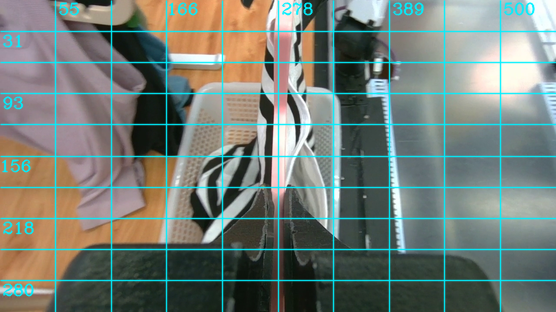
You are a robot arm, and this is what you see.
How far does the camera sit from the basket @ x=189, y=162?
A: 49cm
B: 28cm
A
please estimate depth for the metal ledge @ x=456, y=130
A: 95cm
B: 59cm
B
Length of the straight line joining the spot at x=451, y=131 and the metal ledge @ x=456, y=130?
1cm.
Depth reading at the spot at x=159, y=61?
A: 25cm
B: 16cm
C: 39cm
C
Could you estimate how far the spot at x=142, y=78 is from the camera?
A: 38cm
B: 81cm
A
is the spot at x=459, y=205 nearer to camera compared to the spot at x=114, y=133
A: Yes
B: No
B
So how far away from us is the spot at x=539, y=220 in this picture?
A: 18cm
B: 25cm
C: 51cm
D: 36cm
C
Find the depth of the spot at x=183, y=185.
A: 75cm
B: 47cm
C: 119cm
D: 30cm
B
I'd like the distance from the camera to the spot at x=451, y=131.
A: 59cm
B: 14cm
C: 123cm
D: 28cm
A
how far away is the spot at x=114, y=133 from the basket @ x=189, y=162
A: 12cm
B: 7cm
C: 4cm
A
